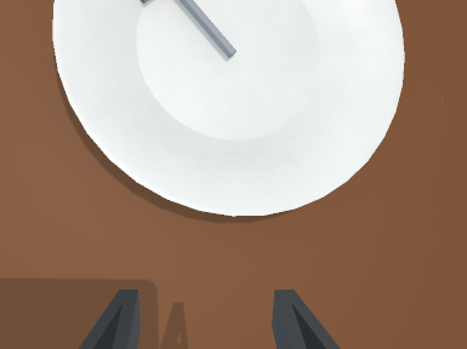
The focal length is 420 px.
Please give the horizontal and the vertical move that line up the jaws with the hex key.
A. left 0.5 cm and down 5.7 cm
B. left 0.5 cm and up 5.7 cm
Answer:
B
Please give the horizontal and the vertical move that line up the jaws with the plate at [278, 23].
A. left 4.4 cm and down 4.8 cm
B. left 4.4 cm and up 4.8 cm
C. right 4.4 cm and up 4.8 cm
D. right 4.4 cm and down 4.8 cm
Answer:
C
What's the spacing between the jaw tips and the spot at [411, 177]?
A. 98.2 cm
B. 33.1 cm
C. 57.0 cm
D. 19.2 cm
Answer:
D
Tell me whether the jaws would still fall short of the plate once pushed 41 cm along their axis.
A. No
B. Yes
Answer:
A
